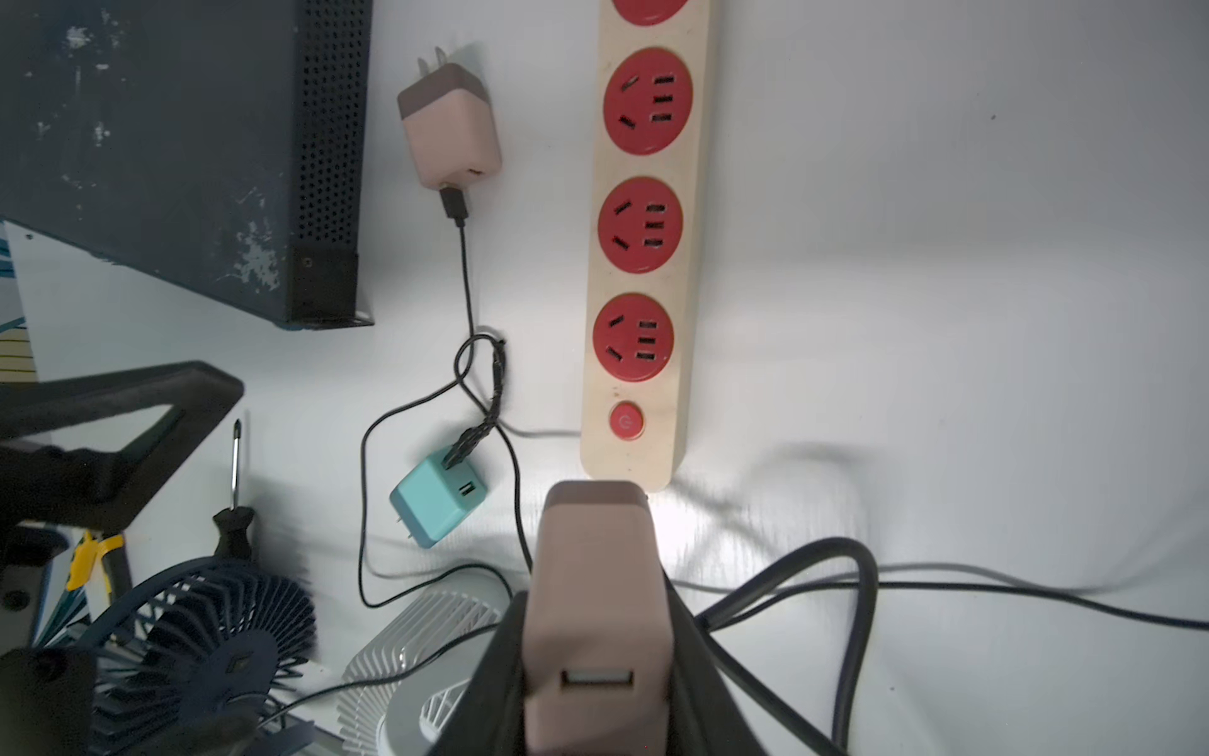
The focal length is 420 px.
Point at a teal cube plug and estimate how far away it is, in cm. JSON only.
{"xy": [434, 497], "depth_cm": 25.2}
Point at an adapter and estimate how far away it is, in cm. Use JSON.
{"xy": [442, 103], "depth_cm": 21.0}
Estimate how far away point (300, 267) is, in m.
0.25
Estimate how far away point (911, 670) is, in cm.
19.4
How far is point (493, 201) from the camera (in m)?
0.24
